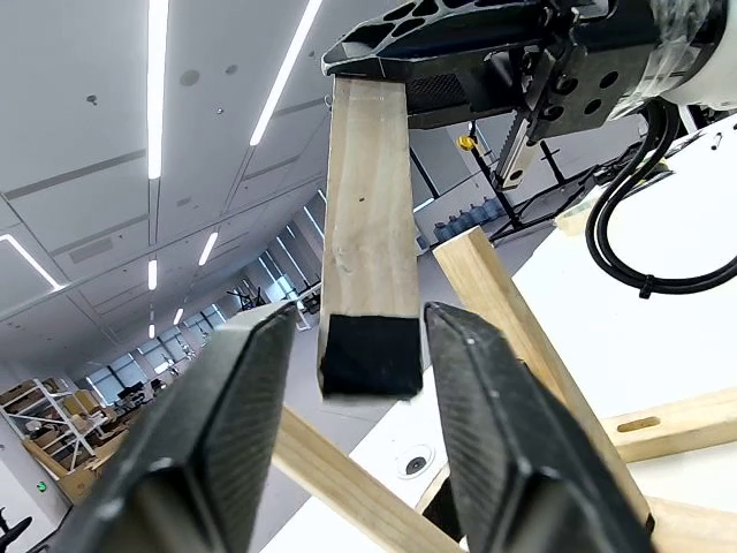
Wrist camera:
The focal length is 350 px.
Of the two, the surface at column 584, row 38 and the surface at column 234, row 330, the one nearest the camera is the surface at column 234, row 330.
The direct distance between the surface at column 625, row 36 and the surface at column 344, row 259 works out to thirteen centimetres.
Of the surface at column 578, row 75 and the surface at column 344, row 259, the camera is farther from the surface at column 578, row 75.
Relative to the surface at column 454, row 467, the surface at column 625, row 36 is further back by five centimetres.
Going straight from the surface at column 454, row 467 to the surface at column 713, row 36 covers twenty centimetres.
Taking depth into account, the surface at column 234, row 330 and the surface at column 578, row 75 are fifteen centimetres apart.
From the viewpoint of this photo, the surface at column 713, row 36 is fourteen centimetres away.
